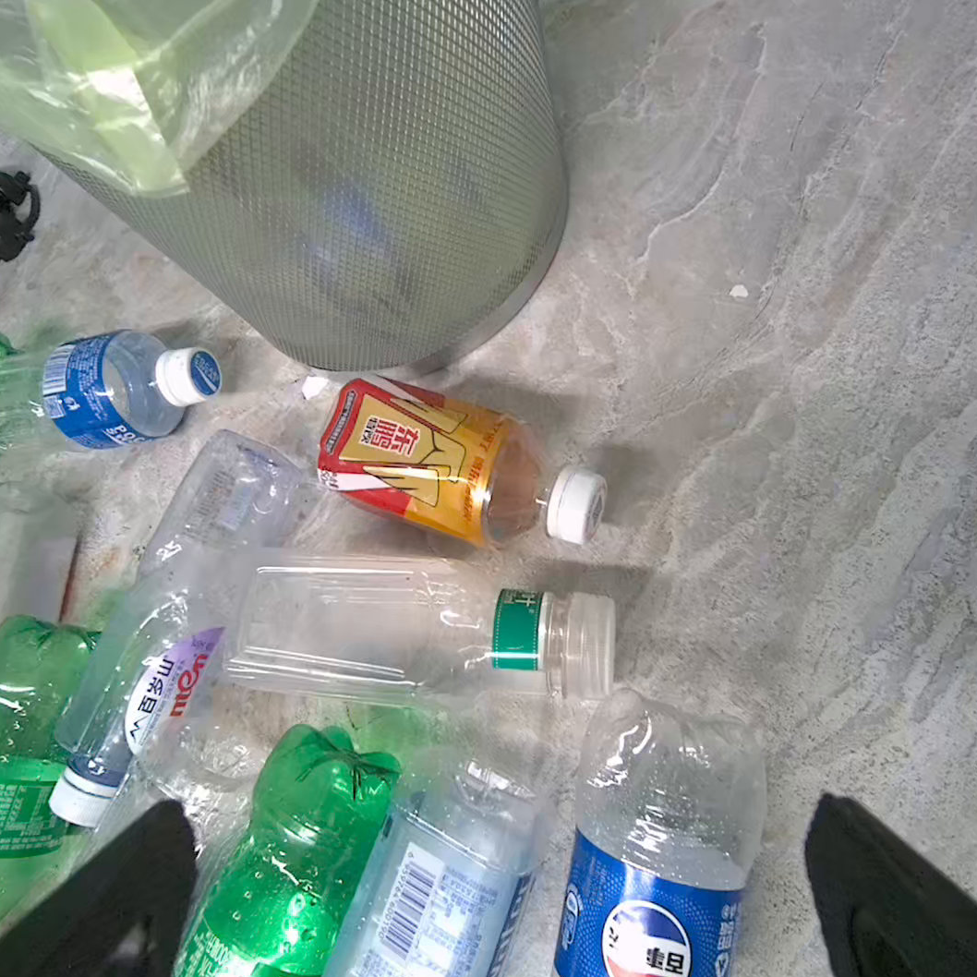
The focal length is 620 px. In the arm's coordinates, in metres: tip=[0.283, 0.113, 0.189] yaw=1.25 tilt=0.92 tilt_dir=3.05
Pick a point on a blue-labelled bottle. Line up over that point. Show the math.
Blue-labelled bottle: at (650, 892)
Going straight down, the gripper lands at: (597, 799)
Gap right in the picture ≈ 0.015 m
Gap up in the picture ≈ -0.023 m
Picture right, in the arm's axes = (cos(yaw), sin(yaw)) = (cos(1.25), sin(1.25)) = (0.315, 0.949)
Picture up, in the arm's axes = (-sin(yaw), cos(yaw)) = (-0.949, 0.315)
Move = gap right × picture right + gap up × picture up = 0.015 × (0.315, 0.949) + (-0.023) × (-0.949, 0.315) = (0.027, 0.007) m
New position = tip + move = (0.283, 0.113) + (0.027, 0.007) = (0.310, 0.120) m
Length of the move = √(0.027² + 0.007²) = 0.028 m
Lined up to begin with (within 0.02 m)? 0.028 ≥ 0.02, so no
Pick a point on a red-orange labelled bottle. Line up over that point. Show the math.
Red-orange labelled bottle: at (440, 461)
Going straight down, the gripper lands at: (597, 799)
Gap right in the picture ≈ -0.058 m
Gap up in the picture ≈ 0.124 m
Picture right, in the arm's axes = (cos(yaw), sin(yaw)) = (cos(1.25), sin(1.25)) = (0.315, 0.949)
Picture up, in the arm's axes = (-sin(yaw), cos(yaw)) = (-0.949, 0.315)
Move = gap right × picture right + gap up × picture up = -0.058 × (0.315, 0.949) + 0.124 × (-0.949, 0.315) = (-0.136, -0.016) m
New position = tip + move = (0.283, 0.113) + (-0.136, -0.016) = (0.147, 0.097) m
Length of the move = √((-0.136)² + (-0.016)²) = 0.137 m
Lined up to begin with (within 0.02 m)? 0.137 ≥ 0.02, so no
